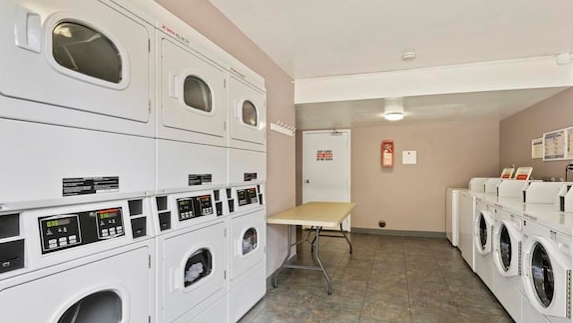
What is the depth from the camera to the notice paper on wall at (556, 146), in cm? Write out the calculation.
Opposite edges: (555, 130), (555, 160)
Real size parallel to the image plane ≈ 35.4 cm
Size in the image = 160 - 130 = 30 px
Focal length ≈ 270 px
Depth = focal length · real size / size in the image = 270 · 35.4 / 30 = 318.6 cm
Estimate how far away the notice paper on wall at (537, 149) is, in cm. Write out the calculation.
Opposite edges: (537, 138), (537, 158)
Real size parallel to the image plane ≈ 27.7 cm
Size in the image = 158 - 138 = 20 px
Depth = focal length · real size / size in the image = 270 · 27.7 / 20 = 373.9 cm
